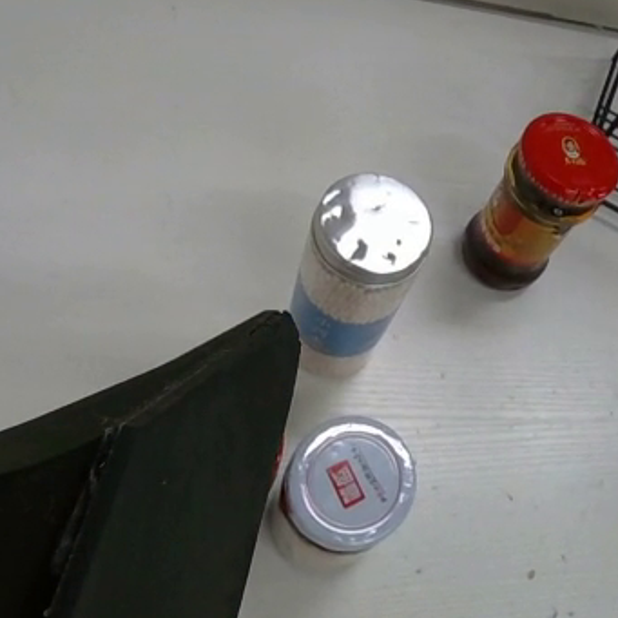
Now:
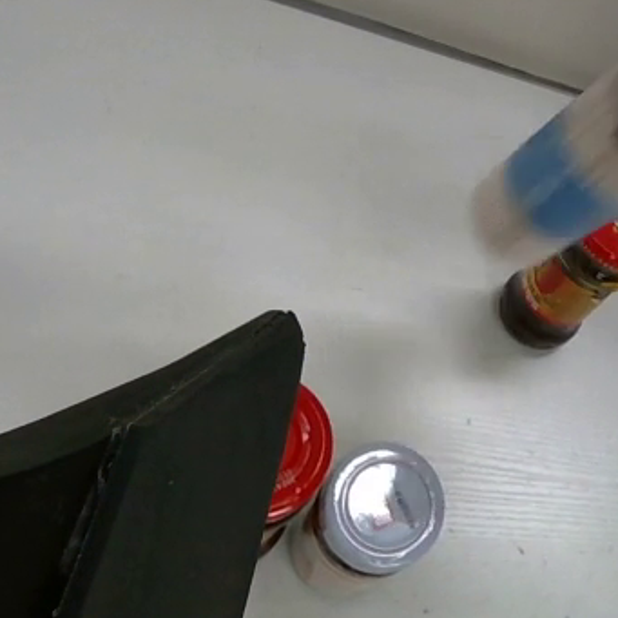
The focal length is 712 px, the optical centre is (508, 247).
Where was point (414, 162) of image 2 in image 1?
[354, 111]
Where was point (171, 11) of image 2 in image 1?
out of view
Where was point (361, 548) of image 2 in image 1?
[333, 528]
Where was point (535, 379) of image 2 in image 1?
[507, 322]
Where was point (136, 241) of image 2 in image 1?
[64, 235]
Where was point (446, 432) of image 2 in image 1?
[420, 389]
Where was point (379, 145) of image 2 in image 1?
[315, 98]
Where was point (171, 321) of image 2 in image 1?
[113, 315]
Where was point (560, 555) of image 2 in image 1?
[550, 496]
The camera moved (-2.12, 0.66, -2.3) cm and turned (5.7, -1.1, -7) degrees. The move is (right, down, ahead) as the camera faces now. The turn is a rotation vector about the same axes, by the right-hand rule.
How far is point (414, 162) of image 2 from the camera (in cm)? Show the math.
In image 1: (354, 111)
Lens distortion: small
Without the rotation = (354, 111) rotated by (-5.7, 1.1, 7) degrees = (384, 167)
Parallax in x = 384 − 414 = -30 px
Pixels from centre = 384 − 508 = -124 px
Depth = (focal length × move right − pixels from centre × move ahead) / parallax = (712 × (-2.12) − (-124) × (-2.3)) / (-30) = (-1509.44 − 285.2) / (-30) = -1794.64 / (-30) = 59.8 cm
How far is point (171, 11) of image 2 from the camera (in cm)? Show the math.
In image 1: out of view, so can't triangulate
Depth by eye ≈ 56.7 cm
